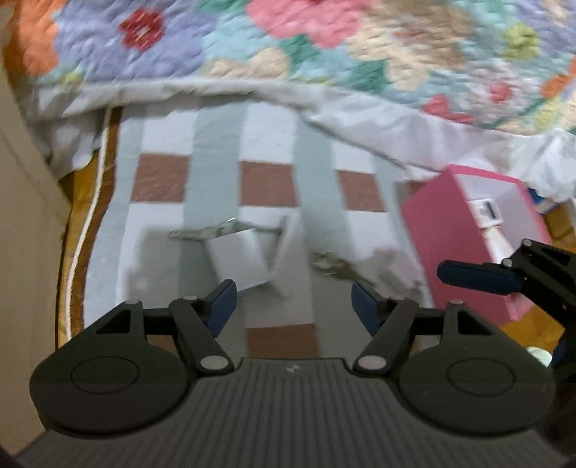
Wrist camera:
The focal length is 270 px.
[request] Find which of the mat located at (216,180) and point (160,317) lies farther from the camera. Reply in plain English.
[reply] Of the mat located at (216,180) and point (160,317), the more remote from the camera is the mat located at (216,180).
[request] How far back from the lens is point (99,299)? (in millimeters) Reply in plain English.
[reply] Point (99,299) appears at a camera distance of 208 mm.
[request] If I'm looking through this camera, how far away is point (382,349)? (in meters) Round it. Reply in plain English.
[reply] In this image, the depth of point (382,349) is roughly 0.07 m.
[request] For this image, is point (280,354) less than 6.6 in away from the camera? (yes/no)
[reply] no
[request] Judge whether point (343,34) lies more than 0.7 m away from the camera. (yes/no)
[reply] no
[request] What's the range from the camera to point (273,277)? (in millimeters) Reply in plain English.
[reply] Point (273,277) sits 272 mm from the camera.
